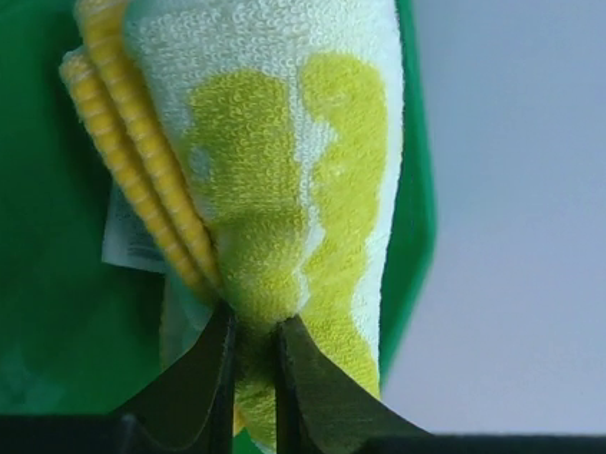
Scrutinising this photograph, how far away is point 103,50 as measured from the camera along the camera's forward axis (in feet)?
0.356

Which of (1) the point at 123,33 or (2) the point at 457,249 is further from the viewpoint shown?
(2) the point at 457,249

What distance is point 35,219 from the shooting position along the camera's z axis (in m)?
0.132

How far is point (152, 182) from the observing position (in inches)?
4.75

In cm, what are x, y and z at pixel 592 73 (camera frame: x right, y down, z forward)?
(9.4, -5.0, 19.1)

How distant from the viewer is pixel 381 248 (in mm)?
140

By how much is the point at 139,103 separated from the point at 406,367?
0.217 metres

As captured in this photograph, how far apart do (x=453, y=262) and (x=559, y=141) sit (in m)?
0.067

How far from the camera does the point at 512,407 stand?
0.270m

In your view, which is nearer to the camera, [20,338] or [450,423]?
[20,338]

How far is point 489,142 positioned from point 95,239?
0.147 meters

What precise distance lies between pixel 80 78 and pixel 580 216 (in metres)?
0.182

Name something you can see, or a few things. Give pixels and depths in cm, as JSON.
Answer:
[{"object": "rolled white-yellow towel", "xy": [272, 143], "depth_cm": 11.2}]

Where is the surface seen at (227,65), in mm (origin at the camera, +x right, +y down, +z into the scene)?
(-14, -30, 104)

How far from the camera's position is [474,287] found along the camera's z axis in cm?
24.7

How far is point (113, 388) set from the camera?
6.25 inches

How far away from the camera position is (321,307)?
0.134 metres

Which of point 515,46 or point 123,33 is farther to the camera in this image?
point 515,46
